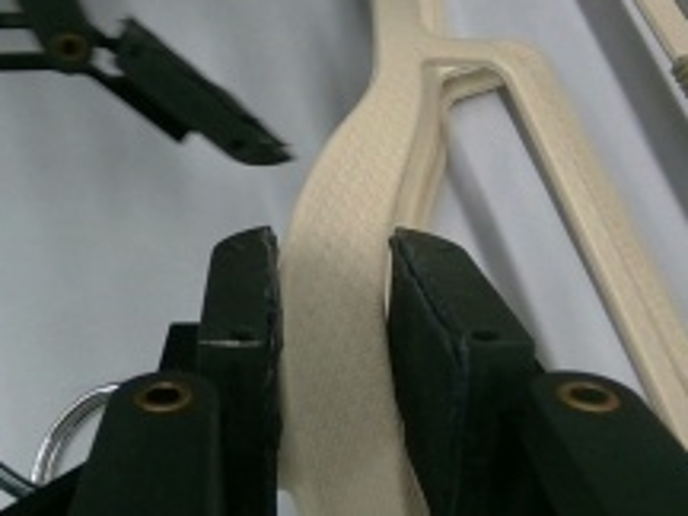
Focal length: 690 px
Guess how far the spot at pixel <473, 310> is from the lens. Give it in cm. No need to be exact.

7 centimeters.

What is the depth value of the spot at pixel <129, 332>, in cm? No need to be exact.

18 centimeters or so.

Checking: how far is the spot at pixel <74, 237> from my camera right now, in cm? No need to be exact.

Estimated at 19 centimeters.

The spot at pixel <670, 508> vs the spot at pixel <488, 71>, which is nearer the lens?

The spot at pixel <670, 508>, I think.

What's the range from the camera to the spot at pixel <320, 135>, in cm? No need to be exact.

The depth is 20 centimeters.

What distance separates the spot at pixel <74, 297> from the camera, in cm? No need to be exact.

18 centimeters.

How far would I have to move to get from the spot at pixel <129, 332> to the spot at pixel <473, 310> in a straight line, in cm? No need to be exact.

Around 13 centimeters.

